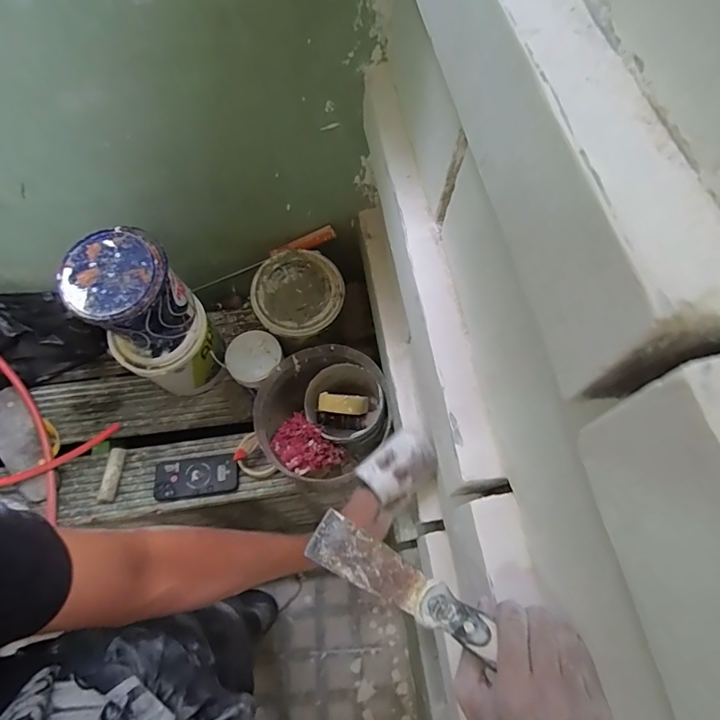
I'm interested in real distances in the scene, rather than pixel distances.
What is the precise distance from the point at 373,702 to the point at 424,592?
113.2 centimetres

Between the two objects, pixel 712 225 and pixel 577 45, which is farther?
pixel 577 45

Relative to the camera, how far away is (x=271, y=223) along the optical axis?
87.1 centimetres

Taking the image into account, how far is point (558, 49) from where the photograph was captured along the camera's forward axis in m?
0.207

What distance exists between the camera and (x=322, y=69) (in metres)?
0.619

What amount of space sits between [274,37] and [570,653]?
2.312 ft

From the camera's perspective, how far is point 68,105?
606 mm

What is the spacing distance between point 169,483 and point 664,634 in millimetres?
894

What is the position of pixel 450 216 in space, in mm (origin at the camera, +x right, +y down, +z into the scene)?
(96, -151, 479)

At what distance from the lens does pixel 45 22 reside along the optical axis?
0.528 m

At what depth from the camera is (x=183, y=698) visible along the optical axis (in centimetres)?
40.6

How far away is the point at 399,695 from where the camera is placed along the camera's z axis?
3.909 ft

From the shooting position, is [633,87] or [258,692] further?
[258,692]

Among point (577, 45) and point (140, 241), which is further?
point (140, 241)

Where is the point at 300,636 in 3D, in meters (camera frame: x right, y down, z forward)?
(-0.163, 0.762, 1.253)

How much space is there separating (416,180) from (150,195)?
0.471 m

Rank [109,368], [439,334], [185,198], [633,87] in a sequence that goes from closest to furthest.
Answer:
[633,87] → [439,334] → [185,198] → [109,368]

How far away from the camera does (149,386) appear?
1003 millimetres

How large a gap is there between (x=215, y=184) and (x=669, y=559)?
798 millimetres

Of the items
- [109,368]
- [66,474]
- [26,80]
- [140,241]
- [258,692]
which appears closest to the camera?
[26,80]

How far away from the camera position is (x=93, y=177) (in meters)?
0.708

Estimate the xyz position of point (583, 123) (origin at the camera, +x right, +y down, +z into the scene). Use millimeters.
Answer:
(91, -96, 185)

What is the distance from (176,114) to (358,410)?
53.7cm
